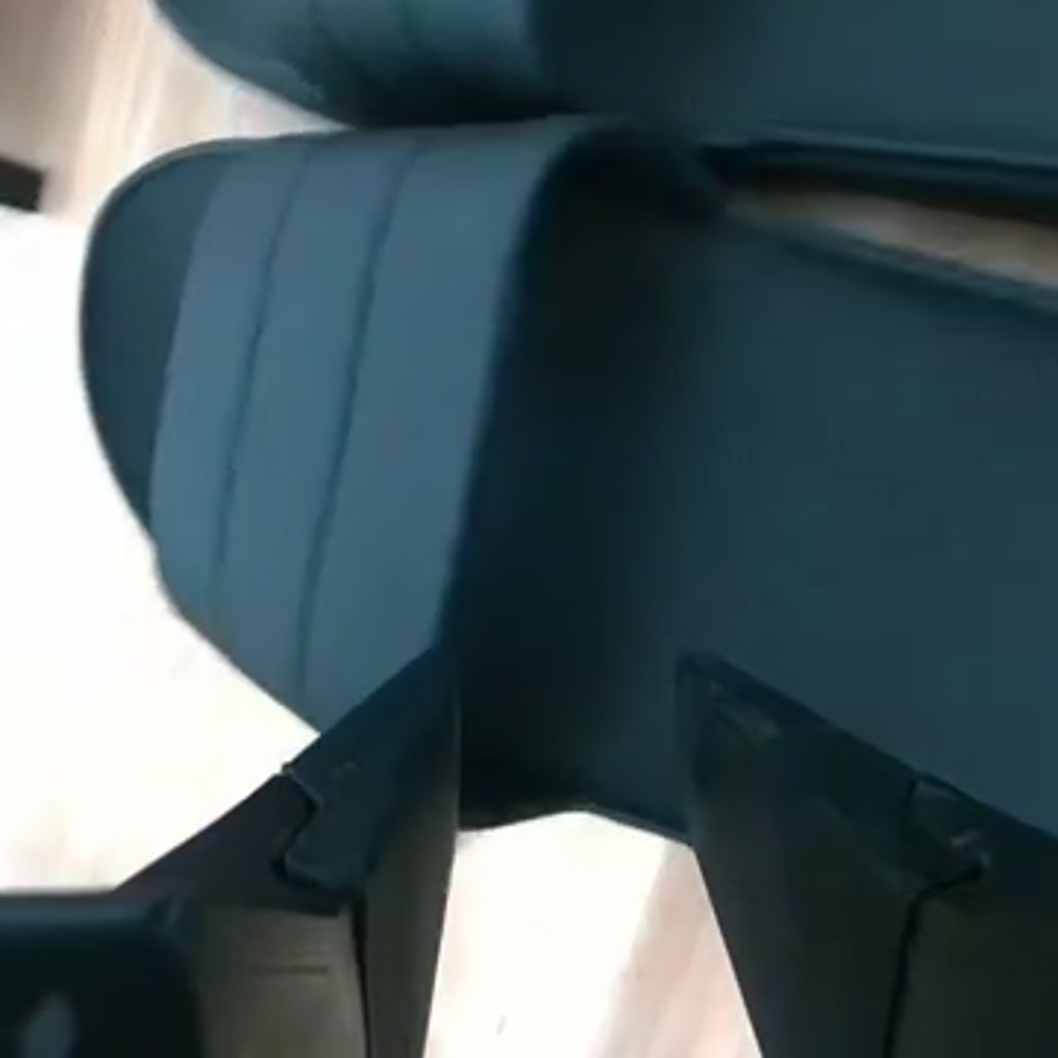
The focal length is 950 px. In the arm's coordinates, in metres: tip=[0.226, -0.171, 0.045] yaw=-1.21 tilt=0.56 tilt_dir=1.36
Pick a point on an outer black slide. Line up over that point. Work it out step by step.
Outer black slide: pixel (771, 504)
Going straight down, the gripper lands at: (650, 662)
Gap right in the picture ≈ 0.016 m
Gap up in the picture ≈ 0.022 m
Picture right, in the arm's axes = (cos(yaw), sin(yaw)) = (cos(-1.21), sin(-1.21)) = (0.353, -0.936)
Picture up, in the arm's axes = (-sin(yaw), cos(yaw)) = (0.936, 0.353)
Move = gap right × picture right + gap up × picture up = 0.016 × (0.353, -0.936) + 0.022 × (0.936, 0.353) = (0.026, -0.007) m
Goal = tip + move = (0.226, -0.171) + (0.026, -0.007) = (0.252, -0.178) m
Length of the move = √(0.026² + (-0.007)²) = 0.027 m
Lined up already (within 0.02 m)? 0.027 ≥ 0.02, so no
